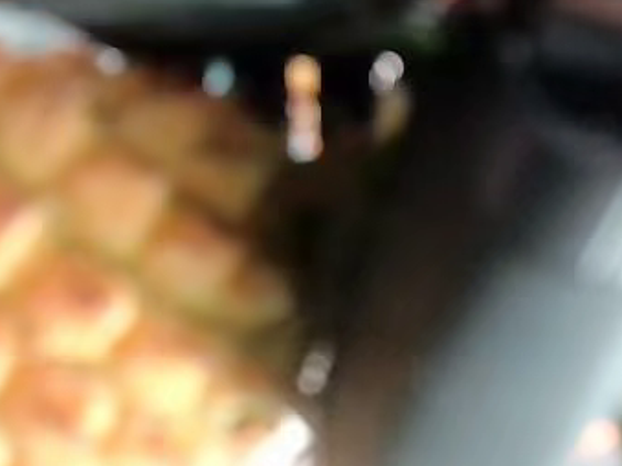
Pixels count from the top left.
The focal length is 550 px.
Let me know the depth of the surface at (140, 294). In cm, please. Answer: 8.1 cm
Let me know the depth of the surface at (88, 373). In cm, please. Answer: 8.2 cm
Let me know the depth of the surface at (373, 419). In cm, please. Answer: 7.6 cm
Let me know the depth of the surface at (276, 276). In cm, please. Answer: 8.7 cm
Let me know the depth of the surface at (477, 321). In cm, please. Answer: 5.8 cm
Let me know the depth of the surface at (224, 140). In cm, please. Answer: 9.0 cm
